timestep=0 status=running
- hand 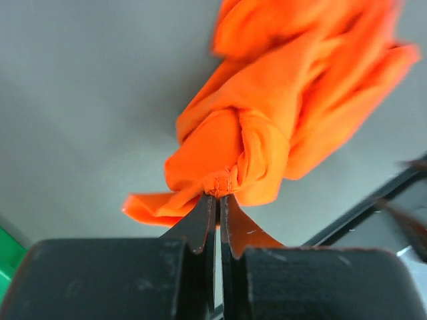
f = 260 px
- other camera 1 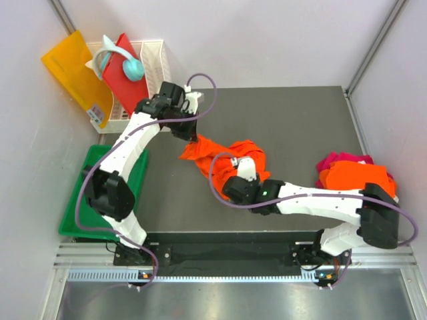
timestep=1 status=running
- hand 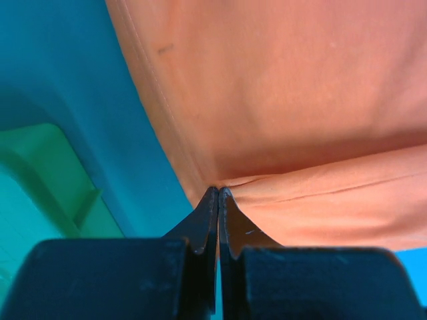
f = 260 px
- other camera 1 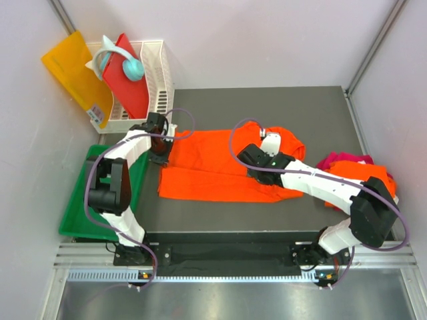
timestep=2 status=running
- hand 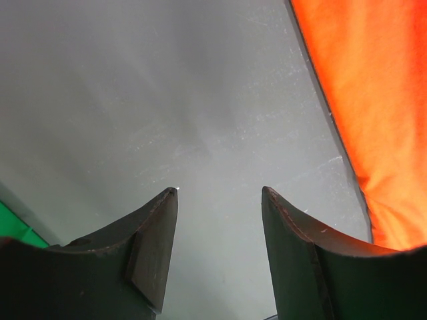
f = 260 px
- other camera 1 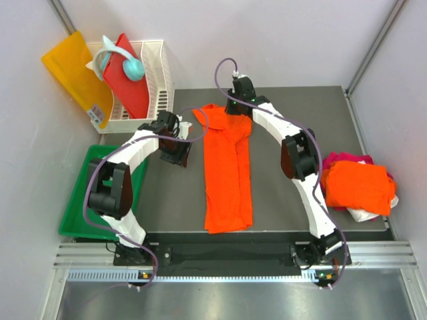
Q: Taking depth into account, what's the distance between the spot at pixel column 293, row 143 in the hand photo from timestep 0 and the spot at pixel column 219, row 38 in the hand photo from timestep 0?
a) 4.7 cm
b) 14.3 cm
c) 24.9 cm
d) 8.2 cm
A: b
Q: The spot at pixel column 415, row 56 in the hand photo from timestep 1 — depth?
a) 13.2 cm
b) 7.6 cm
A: a
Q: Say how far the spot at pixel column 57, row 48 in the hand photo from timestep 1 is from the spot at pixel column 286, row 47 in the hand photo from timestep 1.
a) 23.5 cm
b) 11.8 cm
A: b
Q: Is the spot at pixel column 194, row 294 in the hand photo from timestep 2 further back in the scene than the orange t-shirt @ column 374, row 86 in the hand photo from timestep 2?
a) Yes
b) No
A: a
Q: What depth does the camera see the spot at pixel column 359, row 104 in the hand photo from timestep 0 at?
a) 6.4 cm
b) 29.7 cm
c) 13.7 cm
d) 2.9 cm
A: b
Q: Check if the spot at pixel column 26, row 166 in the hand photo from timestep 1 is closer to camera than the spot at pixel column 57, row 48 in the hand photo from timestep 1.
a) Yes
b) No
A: a
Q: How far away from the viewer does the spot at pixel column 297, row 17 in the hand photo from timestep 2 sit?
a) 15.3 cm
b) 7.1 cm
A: a
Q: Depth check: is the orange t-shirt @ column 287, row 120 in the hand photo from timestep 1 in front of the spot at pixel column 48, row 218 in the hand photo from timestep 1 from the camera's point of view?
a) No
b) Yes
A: a
